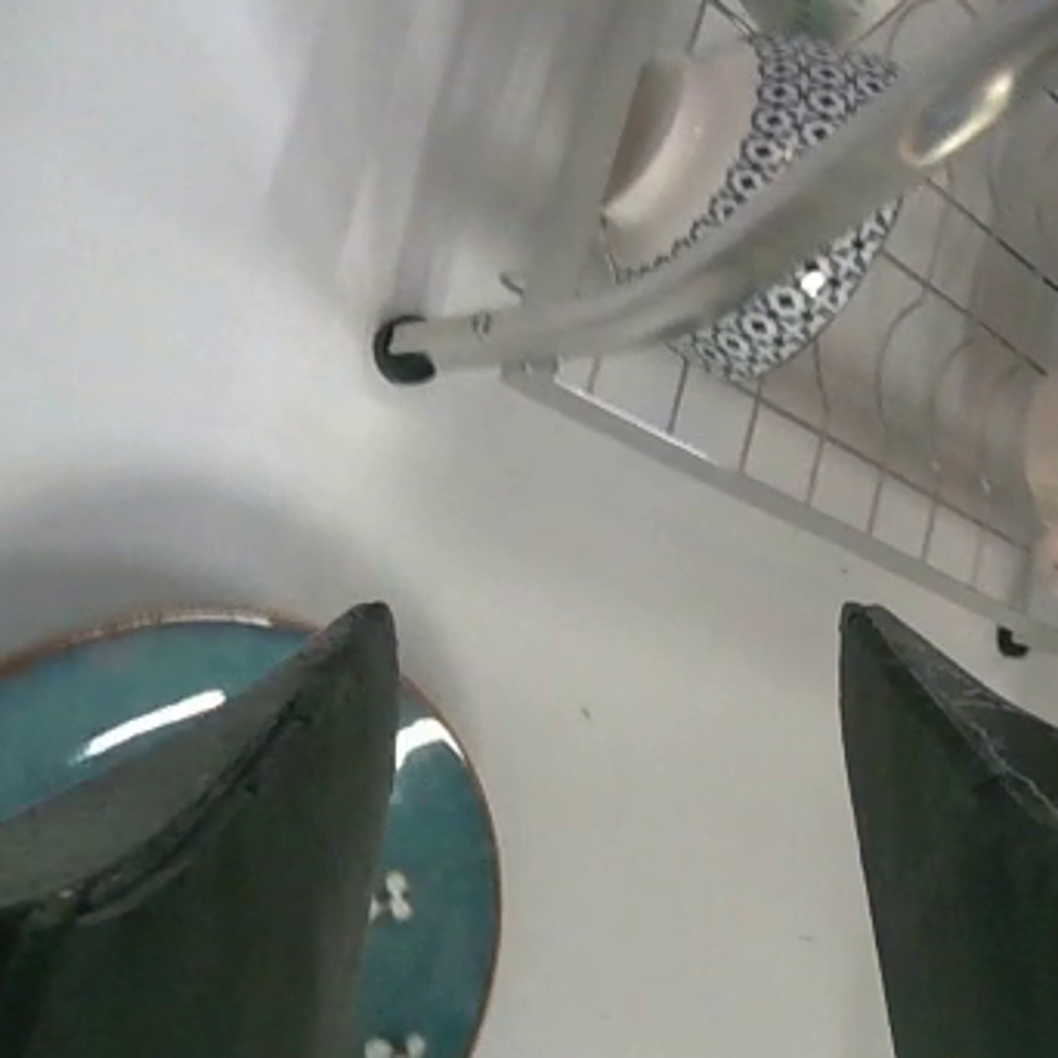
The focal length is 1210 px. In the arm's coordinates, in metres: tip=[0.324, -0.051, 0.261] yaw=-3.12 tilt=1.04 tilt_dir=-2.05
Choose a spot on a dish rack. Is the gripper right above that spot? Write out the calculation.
Dish rack: pixel (1040, 81)
Where the gripper would land: (79, 545)
Gap right in the picture ~ 0.120 m
Gap up in the picture ~ 0.095 m
Picture right, in the arm's axes = (cos(yaw), sin(yaw)) = (cos(-3.12), sin(-3.12)) = (-1.000, -0.022)
Picture up, in the arm's axes = (-sin(yaw), cos(yaw)) = (0.022, -1.000)
Move = gap right * picture right + gap up * picture up = 0.120 * (-1.000, -0.022) + 0.095 * (0.022, -1.000) = (-0.118, -0.098) m
New position = tip + move = (0.324, -0.051) + (-0.118, -0.098) = (0.206, -0.149) m
Distance to move = sqrt((-0.118)**2 + (-0.098)**2) = 0.153 m
Lined up (within 0.02 m)? 0.153 >= 0.02, so no
